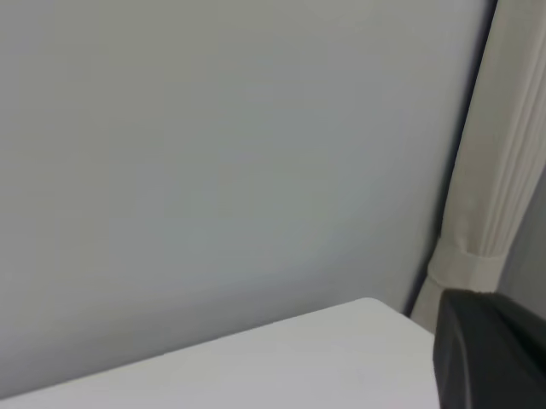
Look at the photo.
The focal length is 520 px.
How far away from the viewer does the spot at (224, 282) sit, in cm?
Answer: around 90.1 centimetres
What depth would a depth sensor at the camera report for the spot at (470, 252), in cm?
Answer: around 125.4 centimetres
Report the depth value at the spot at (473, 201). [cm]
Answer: around 119.9 centimetres
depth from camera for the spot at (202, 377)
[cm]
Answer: around 78.0 centimetres
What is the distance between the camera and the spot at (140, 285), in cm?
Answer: around 79.2 centimetres
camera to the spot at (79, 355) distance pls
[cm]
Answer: around 78.5 centimetres
